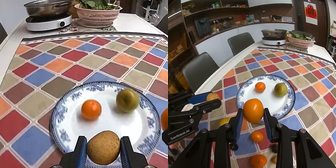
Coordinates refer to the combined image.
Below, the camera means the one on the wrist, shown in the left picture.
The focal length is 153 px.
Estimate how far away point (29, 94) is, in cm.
34.7
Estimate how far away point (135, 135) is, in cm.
28.4
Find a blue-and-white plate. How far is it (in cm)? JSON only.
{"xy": [151, 114], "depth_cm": 31.0}
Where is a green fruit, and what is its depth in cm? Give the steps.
Position in the image: (127, 100)
Edges: (127, 88), (127, 113)
Size in the image = 113 - 88 = 25 px
Actual size ≈ 5.1 cm
Distance from the camera = focal length * actual size / size in the image = 153 * 5.1 / 25 = 31.2 cm
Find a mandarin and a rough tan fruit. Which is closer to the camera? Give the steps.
Mandarin: pixel (90, 109), depth ≈ 28.5 cm
Rough tan fruit: pixel (103, 150), depth ≈ 10.5 cm
Compare the depths: 10.5 < 28.5
Answer: rough tan fruit
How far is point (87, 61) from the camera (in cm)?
46.4
